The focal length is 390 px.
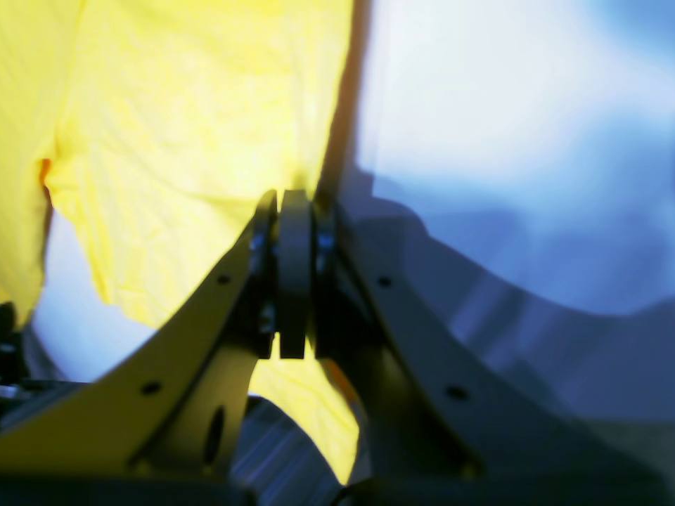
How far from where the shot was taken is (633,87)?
0.085 m

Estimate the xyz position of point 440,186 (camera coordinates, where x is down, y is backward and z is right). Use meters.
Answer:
(-0.019, -0.114, 0.029)

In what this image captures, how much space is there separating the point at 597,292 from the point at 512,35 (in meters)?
0.066

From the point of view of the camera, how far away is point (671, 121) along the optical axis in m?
0.084

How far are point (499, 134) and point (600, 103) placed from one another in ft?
0.068

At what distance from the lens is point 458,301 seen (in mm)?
124

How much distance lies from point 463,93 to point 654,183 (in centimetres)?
4.6

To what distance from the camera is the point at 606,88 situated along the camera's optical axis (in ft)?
0.287

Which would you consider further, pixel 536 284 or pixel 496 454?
pixel 536 284

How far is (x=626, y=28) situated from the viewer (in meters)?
0.082

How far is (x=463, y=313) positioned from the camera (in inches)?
4.89

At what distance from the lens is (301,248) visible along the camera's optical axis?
90 mm

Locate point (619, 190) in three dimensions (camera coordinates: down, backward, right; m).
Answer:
(-0.014, -0.094, 0.064)

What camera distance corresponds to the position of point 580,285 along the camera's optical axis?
106mm

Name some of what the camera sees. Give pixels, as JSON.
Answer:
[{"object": "cloth", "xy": [166, 154]}]

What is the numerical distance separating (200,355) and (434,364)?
38 millimetres

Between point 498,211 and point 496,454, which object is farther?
point 498,211
